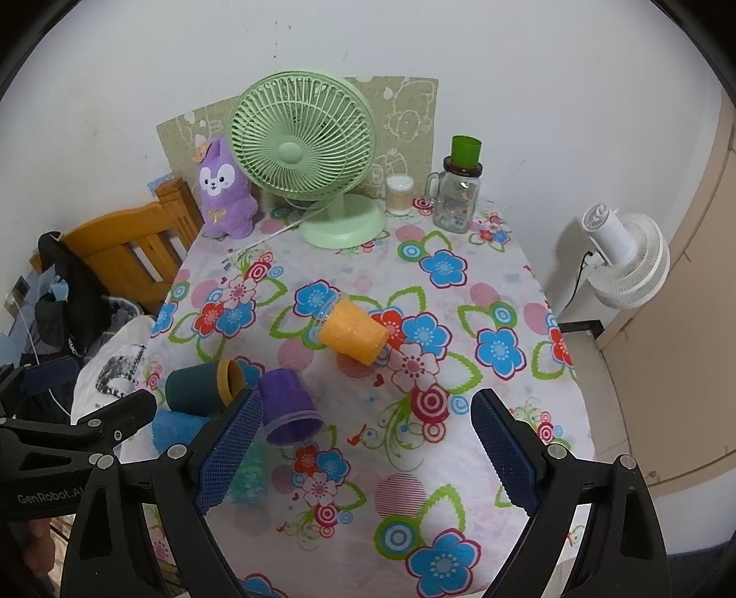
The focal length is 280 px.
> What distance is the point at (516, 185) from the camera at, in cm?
Approximately 56.8 cm.
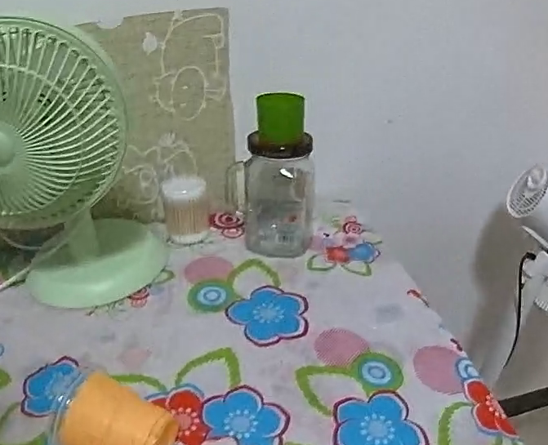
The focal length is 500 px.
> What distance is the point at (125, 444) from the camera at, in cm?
Approximately 30.9 cm.
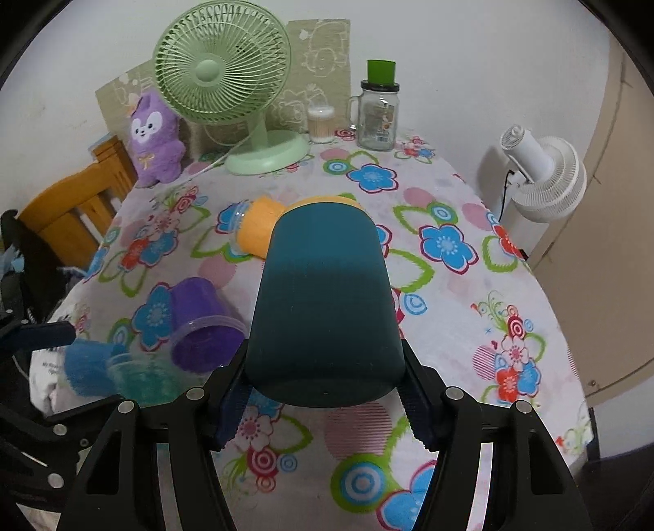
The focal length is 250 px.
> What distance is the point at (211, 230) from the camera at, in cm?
Approximately 32.9 cm.
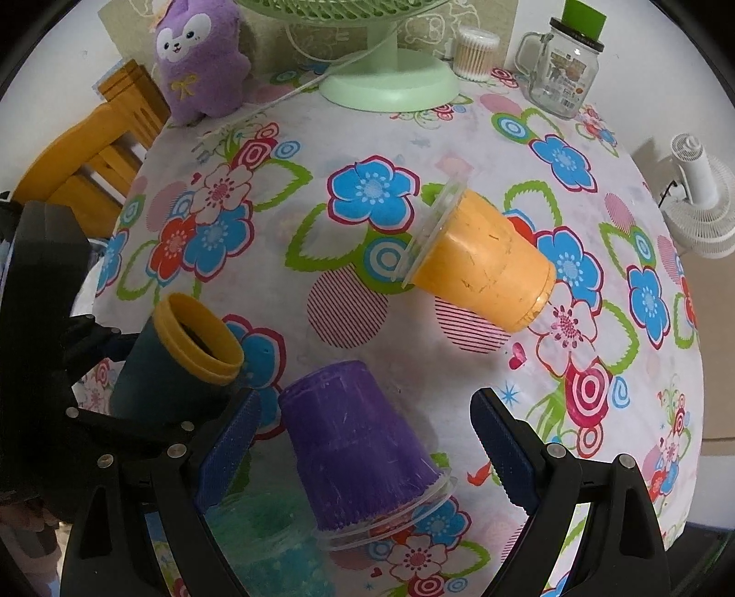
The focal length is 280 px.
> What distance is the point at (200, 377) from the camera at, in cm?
Approximately 12.5 cm.
